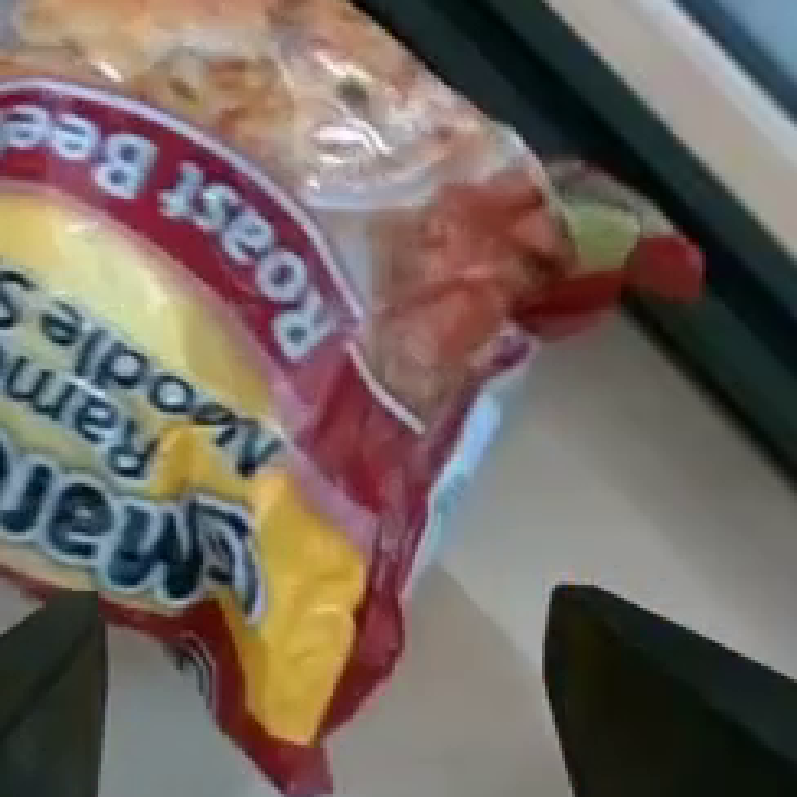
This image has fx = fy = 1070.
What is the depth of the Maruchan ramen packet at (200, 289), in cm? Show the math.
Physical size ≈ 9.5 cm
Edges: (10, 576), (376, 27)
Apparent size = √((376 - 10)² + (576 - 27)²) = 660 px
Depth = focal length × physical size / apparent size = 1070 × 9.5 / 660 = 15.4 cm
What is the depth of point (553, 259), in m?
0.152
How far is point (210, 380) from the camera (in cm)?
14.3
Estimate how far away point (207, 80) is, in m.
0.147
